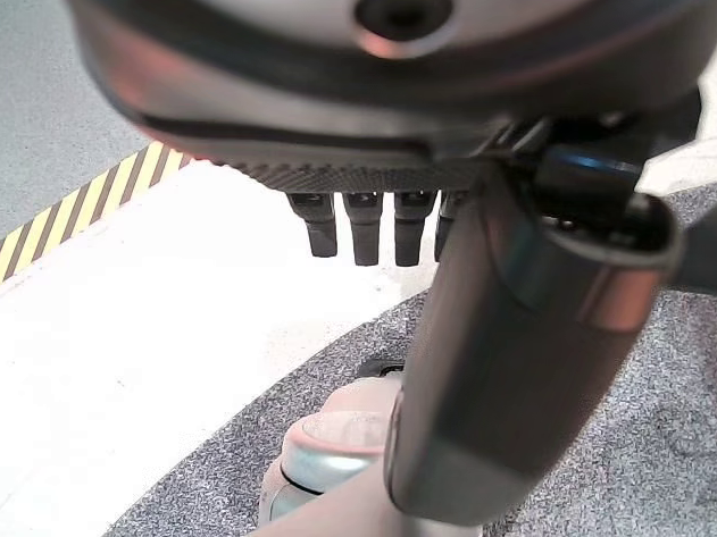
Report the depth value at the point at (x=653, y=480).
The point at (x=653, y=480) sits 41.7 centimeters from the camera.

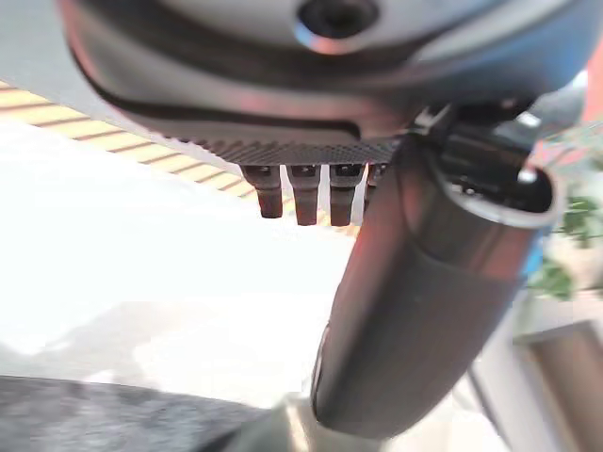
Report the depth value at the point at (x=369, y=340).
The point at (x=369, y=340) sits 7.6 centimeters from the camera.

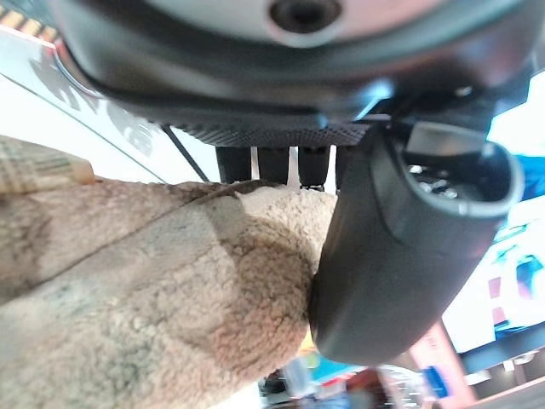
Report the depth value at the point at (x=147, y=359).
The point at (x=147, y=359) sits 6.9 centimeters from the camera.

